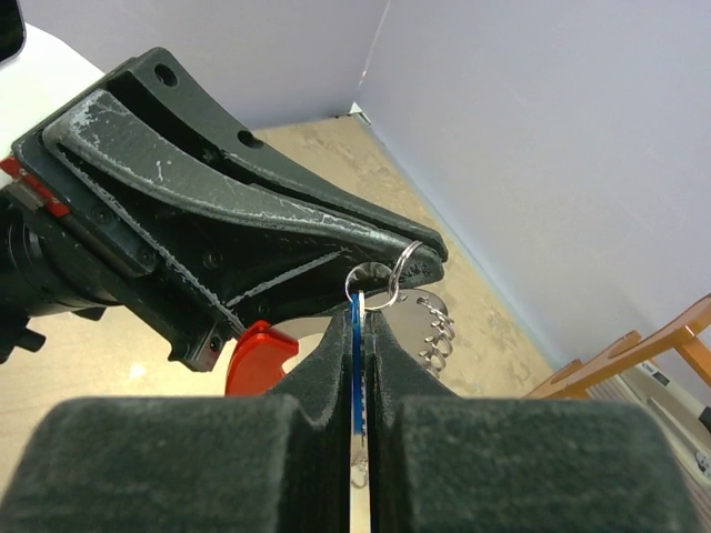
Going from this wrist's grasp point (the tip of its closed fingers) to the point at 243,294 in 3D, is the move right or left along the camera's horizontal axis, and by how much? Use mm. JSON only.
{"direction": "left", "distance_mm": 42}

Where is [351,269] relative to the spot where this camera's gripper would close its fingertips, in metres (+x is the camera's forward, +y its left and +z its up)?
(0.005, 0.003, 0.017)

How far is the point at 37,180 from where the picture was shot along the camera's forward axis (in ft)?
0.388

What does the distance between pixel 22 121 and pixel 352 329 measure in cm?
11.5

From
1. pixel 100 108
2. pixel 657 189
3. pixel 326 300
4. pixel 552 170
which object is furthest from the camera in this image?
pixel 552 170

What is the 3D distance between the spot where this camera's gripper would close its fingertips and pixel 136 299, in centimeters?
7.8

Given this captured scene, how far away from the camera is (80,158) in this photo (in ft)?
0.399

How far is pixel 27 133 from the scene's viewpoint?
12.2cm

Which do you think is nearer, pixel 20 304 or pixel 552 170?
pixel 20 304

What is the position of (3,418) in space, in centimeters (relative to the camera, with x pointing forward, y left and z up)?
(42.7, 35.5, -14.4)

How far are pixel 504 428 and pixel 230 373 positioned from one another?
13.9 centimetres

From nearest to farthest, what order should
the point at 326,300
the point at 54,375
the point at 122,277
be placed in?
the point at 122,277 → the point at 326,300 → the point at 54,375

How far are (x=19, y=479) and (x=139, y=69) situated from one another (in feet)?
0.446

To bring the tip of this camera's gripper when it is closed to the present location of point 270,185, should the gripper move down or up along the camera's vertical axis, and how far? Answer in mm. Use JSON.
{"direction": "up", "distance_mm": 45}

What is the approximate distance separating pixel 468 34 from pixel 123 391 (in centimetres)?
67.2

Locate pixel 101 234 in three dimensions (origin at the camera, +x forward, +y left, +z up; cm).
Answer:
(13.1, 7.9, 1.1)

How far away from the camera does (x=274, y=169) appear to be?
0.148 metres

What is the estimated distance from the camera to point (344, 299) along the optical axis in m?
0.166

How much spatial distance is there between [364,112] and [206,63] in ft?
1.110

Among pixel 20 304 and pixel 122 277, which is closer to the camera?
pixel 122 277

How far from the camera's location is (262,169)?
0.146 metres

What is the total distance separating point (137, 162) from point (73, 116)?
0.019m

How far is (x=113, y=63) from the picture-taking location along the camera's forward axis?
0.579m

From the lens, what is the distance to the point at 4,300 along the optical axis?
0.195 meters

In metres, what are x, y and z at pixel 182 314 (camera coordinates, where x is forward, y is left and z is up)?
(0.165, 0.068, -0.016)

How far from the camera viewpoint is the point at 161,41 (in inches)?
23.31

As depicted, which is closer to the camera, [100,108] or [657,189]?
[100,108]
